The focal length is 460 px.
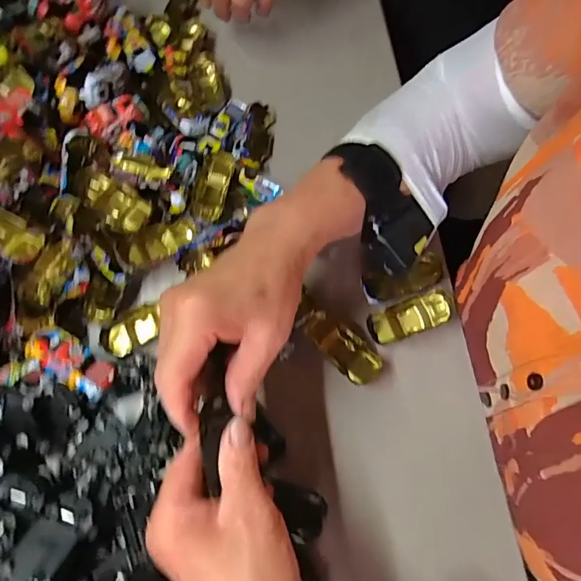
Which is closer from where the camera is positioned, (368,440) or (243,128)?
(368,440)

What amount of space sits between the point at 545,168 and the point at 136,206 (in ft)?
0.97

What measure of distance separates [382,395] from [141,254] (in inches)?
8.78

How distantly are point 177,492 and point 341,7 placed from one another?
0.49m

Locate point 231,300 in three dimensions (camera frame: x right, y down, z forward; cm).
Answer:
(-3.2, 0.5, 24.8)

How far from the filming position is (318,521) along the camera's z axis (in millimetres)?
303

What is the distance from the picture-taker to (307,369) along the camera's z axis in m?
0.34

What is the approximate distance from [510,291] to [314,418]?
0.524 ft

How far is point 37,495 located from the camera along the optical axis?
295 millimetres

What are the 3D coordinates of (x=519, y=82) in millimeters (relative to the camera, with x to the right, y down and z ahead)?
(142, -129, 283)

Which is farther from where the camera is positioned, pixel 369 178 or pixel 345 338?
pixel 345 338

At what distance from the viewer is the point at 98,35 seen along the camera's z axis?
412mm

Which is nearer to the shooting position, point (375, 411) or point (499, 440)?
point (499, 440)

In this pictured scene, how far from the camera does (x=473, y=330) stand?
1.045 feet

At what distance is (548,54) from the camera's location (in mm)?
261

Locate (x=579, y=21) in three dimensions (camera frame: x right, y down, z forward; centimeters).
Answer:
(15.4, -14.4, 24.4)

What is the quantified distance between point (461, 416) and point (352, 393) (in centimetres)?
7.9

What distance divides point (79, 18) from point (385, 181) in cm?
30.6

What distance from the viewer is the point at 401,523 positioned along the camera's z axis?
1.011ft

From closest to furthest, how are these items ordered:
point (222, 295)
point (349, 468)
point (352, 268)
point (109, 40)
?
point (222, 295)
point (349, 468)
point (352, 268)
point (109, 40)

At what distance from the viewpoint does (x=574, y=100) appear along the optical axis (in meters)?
0.25

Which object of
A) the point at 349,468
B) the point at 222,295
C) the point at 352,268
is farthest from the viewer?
the point at 352,268

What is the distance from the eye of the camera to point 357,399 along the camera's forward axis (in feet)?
1.10
